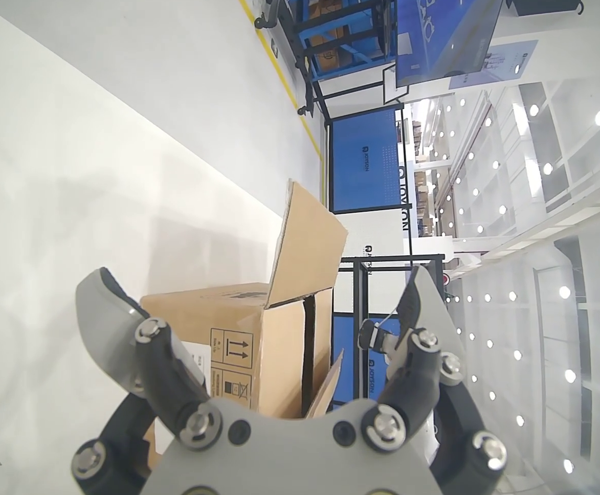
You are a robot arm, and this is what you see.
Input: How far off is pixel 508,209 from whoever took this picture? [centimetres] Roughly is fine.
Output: 398 centimetres
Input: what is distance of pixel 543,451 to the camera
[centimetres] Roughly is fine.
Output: 318 centimetres
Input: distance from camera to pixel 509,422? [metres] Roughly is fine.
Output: 3.86 metres
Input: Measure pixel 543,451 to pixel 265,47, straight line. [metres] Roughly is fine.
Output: 6.24 metres
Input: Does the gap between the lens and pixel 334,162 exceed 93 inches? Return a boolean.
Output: true
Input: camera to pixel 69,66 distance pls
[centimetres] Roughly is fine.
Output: 21 centimetres
